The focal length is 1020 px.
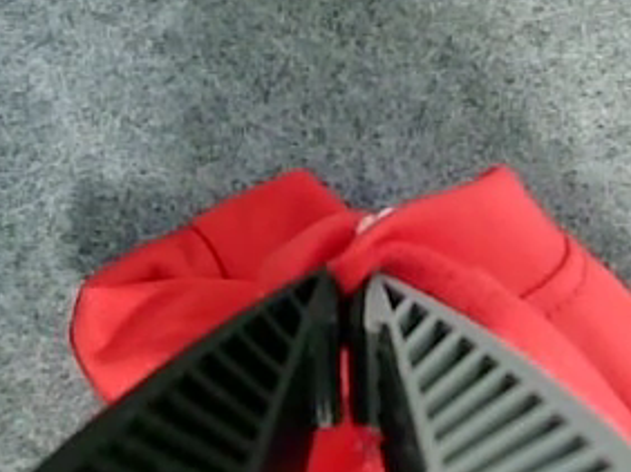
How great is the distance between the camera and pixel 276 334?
122 millimetres

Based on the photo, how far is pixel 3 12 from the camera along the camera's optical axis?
21.0cm

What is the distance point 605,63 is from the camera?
225mm

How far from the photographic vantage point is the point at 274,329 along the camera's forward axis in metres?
0.123

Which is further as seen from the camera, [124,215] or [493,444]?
[124,215]

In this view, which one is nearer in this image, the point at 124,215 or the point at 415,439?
the point at 415,439

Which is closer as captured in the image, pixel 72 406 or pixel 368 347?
pixel 368 347

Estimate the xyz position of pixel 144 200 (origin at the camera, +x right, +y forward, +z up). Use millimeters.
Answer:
(-35, 213, 8)

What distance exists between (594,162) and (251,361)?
0.132 meters

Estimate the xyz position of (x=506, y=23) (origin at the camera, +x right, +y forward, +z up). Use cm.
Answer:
(4.3, 22.3, 4.8)

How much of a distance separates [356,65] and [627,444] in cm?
13.7

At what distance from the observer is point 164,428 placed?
103 millimetres

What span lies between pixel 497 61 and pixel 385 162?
1.35 inches

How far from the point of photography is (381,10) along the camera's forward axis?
8.65 inches

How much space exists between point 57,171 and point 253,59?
0.153 ft

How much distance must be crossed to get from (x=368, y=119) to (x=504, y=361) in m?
0.116

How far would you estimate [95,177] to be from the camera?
21.2cm

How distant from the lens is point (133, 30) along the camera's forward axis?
8.40 inches

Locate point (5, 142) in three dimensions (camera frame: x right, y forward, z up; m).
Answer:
(-0.063, 0.211, 0.019)

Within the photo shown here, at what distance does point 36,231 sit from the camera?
0.689ft

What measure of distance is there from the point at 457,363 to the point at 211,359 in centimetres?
2.7
